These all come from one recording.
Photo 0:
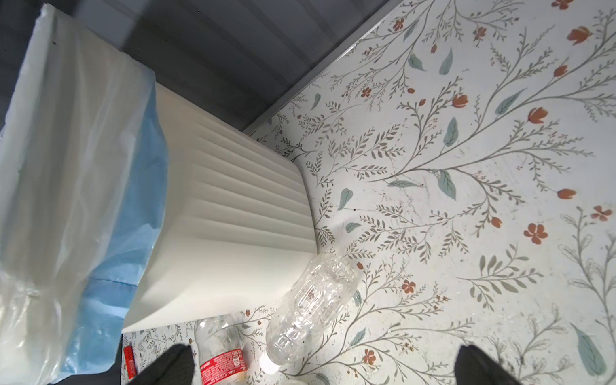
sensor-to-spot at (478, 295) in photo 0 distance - 0.245 metres.
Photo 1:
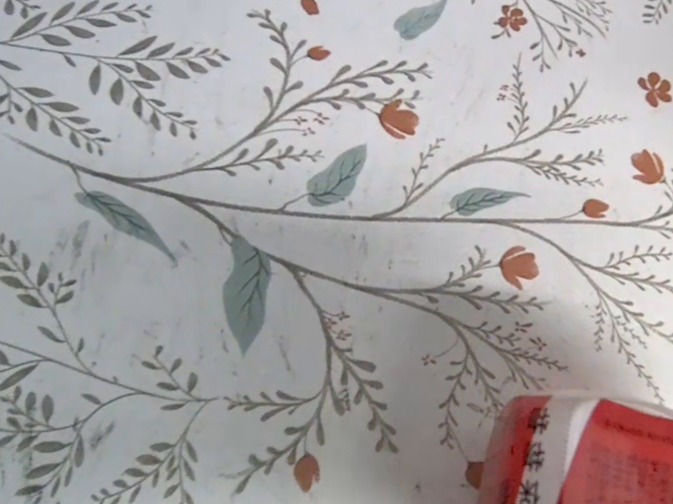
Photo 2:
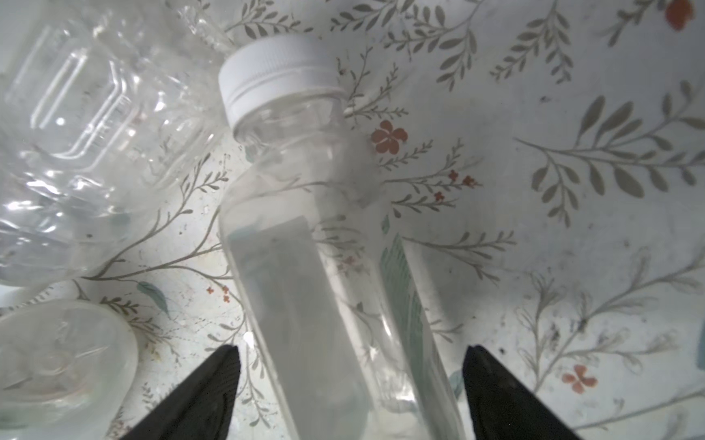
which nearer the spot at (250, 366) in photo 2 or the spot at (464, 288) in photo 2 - The spot at (464, 288) in photo 2.
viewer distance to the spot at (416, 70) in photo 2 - 0.112 metres.
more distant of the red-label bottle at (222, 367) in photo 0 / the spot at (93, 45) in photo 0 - The red-label bottle at (222, 367) in photo 0.
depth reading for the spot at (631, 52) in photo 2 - 0.096 metres.
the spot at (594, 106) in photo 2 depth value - 0.101 metres.
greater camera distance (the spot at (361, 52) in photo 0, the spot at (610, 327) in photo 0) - The spot at (361, 52) in photo 0.
